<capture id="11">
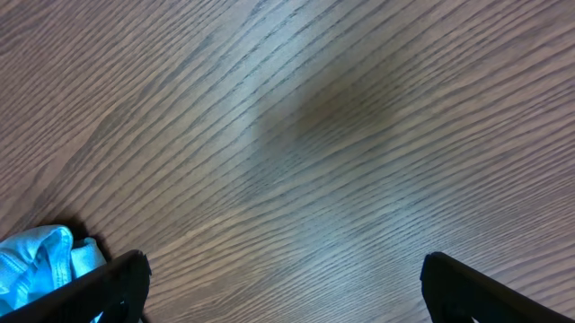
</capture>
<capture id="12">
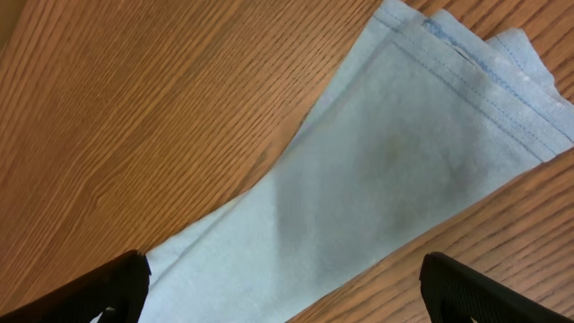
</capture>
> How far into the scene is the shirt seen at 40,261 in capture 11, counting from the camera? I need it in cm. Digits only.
25.5
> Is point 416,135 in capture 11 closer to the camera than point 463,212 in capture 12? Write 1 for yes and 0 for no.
0
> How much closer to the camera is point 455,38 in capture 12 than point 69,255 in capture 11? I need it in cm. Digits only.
8.3
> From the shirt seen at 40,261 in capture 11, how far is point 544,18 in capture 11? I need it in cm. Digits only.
42.8
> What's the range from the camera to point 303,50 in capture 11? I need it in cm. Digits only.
20.5
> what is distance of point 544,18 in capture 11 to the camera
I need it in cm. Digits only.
18.6
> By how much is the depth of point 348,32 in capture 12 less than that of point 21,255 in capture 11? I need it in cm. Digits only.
5.7
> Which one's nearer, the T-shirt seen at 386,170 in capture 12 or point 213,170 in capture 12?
T-shirt seen at 386,170 in capture 12
